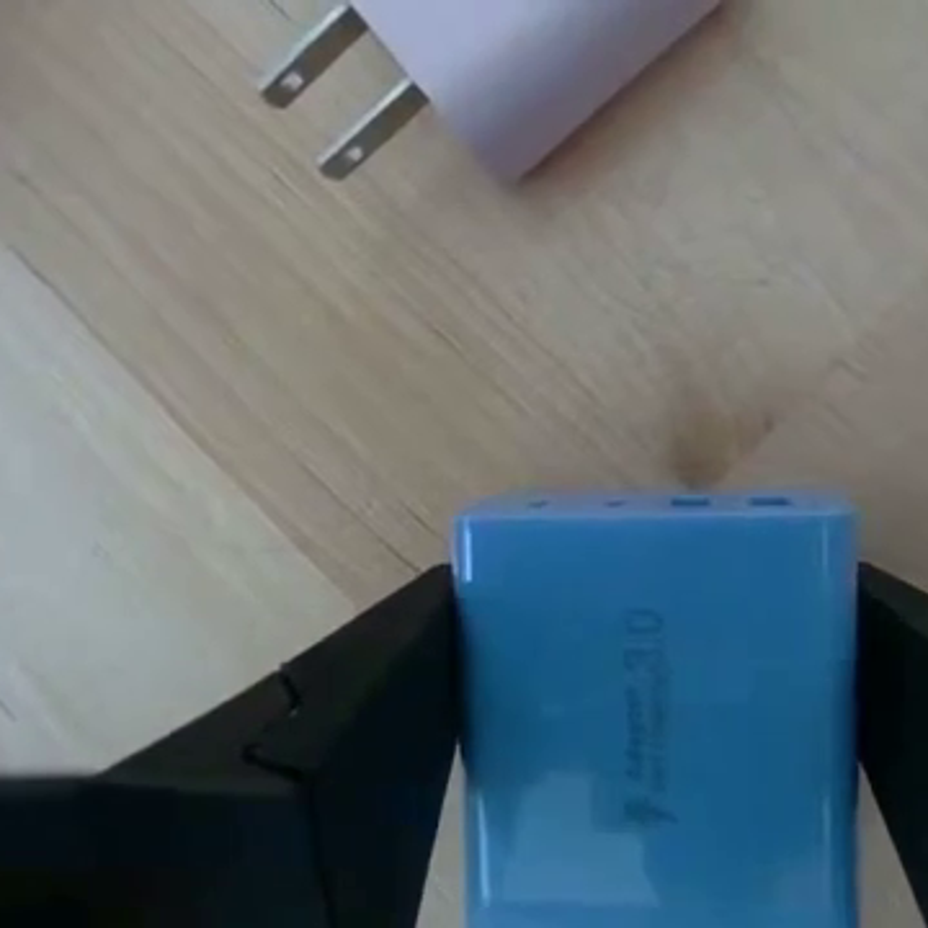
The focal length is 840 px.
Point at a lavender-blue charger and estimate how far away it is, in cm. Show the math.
Position in the image: (658, 707)
Opposite edges: (467, 710), (854, 710)
Apparent span = 854 - 467 = 387 px
Actual span ≈ 4.1 cm
Depth = focal length * actual span / apparent span = 840 * 4.1 / 387 = 8.9 cm
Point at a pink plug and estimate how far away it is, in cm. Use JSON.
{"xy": [496, 65], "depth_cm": 8.7}
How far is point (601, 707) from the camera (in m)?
0.089
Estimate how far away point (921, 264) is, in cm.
10.6
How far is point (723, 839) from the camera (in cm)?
8.7
